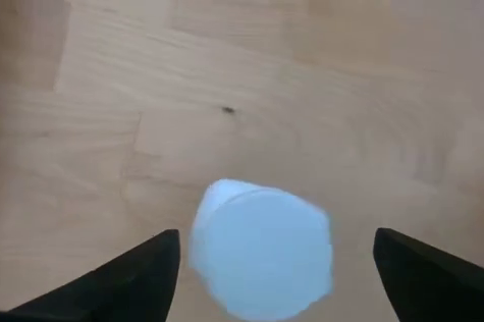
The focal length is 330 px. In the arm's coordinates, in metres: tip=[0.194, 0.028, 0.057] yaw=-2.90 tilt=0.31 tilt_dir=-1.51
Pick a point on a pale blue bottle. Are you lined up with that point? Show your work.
Pale blue bottle: at (262, 250)
Going straight down, the gripper lands at: (277, 241)
Gap right in the image ≈ -0.006 m
Gap up in the image ≈ -0.001 m
Image right, in the arm's axes = (cos(yaw), sin(yaw)) = (cos(-2.90), sin(-2.90)) = (-0.971, -0.239)
Image up, in the arm's axes = (-sin(yaw), cos(yaw)) = (0.239, -0.971)
Move = gap right × image right + gap up × image up = -0.006 × (-0.971, -0.239) + (-0.001) × (0.239, -0.971) = (0.006, 0.002) m
Goal = tip + move = (0.194, 0.028) + (0.006, 0.002) = (0.200, 0.030) m
Distance to move = √(0.006² + 0.002²) = 0.006 m
Lined up (within 0.02 m)? 0.006 < 0.02, so yes
